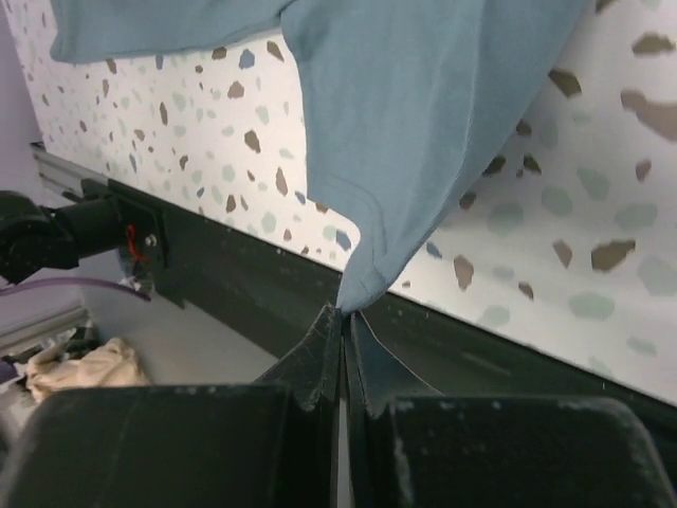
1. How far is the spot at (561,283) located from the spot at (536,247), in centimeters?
2.1 cm
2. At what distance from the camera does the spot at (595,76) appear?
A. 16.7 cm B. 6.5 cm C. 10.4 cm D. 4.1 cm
A. 16.7 cm
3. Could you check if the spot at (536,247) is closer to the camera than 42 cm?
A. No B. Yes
B. Yes
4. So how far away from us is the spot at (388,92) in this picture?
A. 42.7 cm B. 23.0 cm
B. 23.0 cm
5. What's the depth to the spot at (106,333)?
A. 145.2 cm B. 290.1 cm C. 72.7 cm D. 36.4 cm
C. 72.7 cm
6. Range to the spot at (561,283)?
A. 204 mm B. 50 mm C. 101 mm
A. 204 mm
